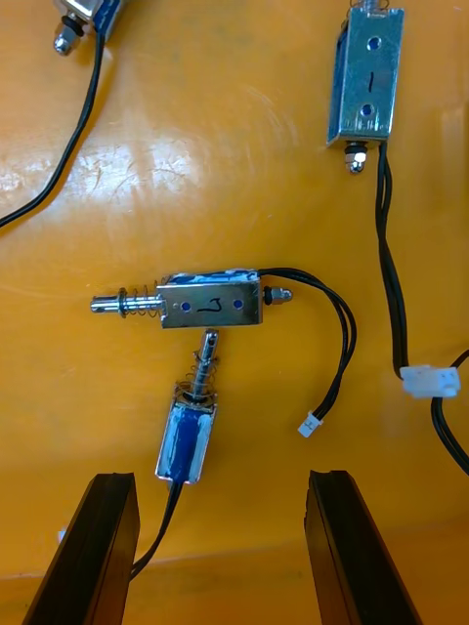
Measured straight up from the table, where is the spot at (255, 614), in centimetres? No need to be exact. Around 2cm.
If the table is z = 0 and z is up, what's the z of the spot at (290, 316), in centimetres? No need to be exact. Around 0cm.
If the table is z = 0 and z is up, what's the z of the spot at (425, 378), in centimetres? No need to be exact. Around 6cm.
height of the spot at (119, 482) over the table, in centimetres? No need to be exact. Around 4cm.
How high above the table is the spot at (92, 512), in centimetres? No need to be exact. Around 5cm.
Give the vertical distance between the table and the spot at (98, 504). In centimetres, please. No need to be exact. Around 5cm.
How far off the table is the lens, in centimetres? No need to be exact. Around 12cm.
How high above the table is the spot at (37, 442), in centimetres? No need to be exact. Around 0cm.
